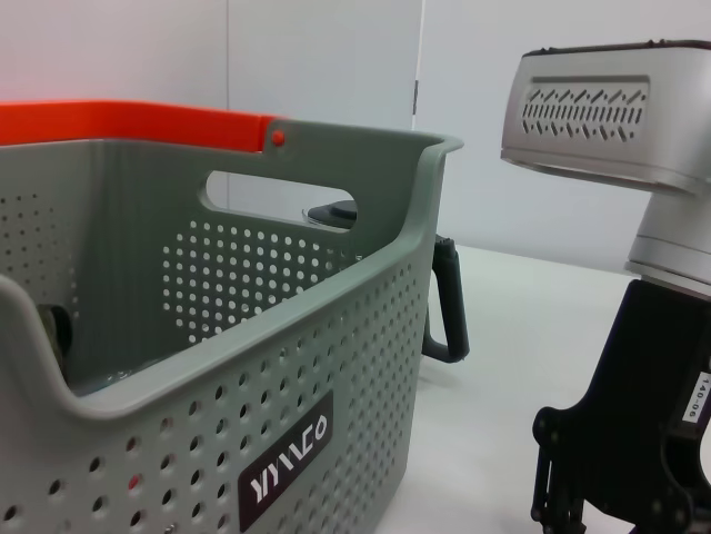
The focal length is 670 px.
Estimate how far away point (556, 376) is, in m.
0.535
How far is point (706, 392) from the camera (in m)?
0.247
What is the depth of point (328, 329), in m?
0.233
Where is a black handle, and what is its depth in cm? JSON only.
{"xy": [446, 260], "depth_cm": 47.7}
